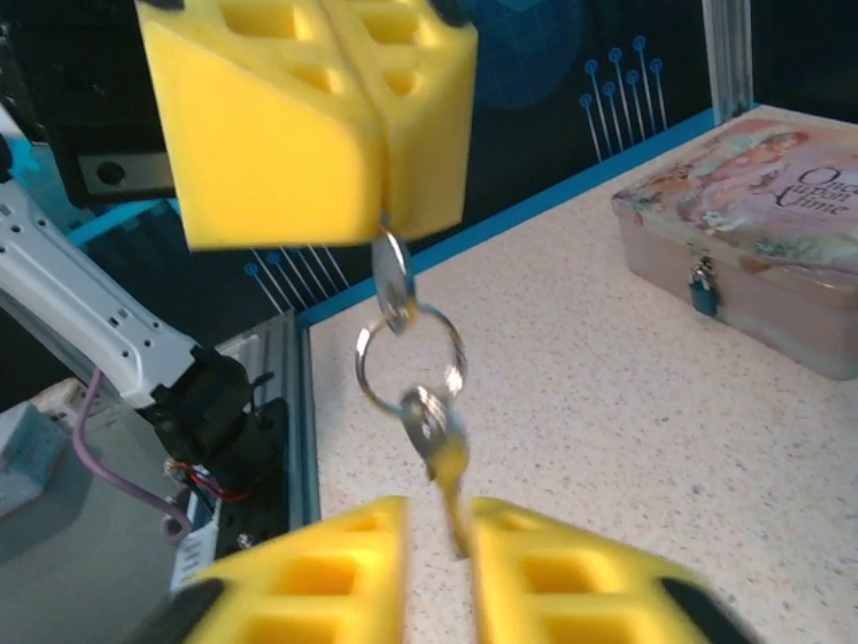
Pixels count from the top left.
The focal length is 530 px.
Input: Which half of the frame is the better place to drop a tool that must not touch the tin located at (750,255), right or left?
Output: left
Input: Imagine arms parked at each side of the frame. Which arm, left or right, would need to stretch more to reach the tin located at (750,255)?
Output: left
